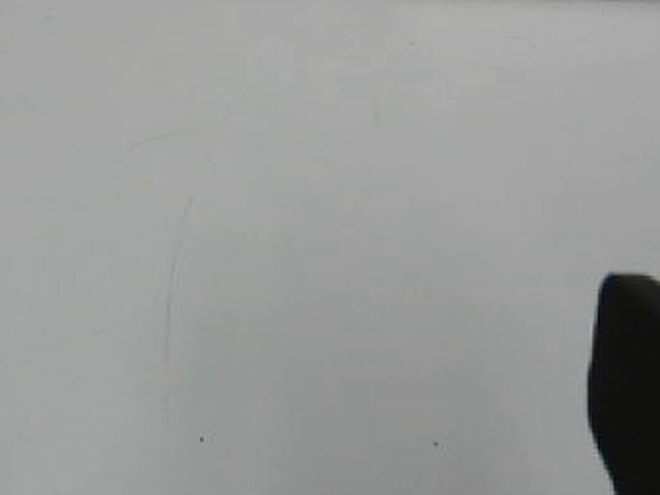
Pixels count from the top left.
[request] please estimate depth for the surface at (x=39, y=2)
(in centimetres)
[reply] 51.7 centimetres.
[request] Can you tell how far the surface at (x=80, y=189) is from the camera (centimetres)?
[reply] 44.6 centimetres.
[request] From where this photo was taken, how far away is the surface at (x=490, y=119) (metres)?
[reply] 0.486 metres.
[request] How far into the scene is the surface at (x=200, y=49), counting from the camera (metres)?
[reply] 0.503 metres.
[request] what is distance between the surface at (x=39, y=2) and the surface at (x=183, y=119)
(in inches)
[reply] 4.8 inches.
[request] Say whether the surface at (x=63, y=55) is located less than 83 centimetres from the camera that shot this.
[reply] Yep.
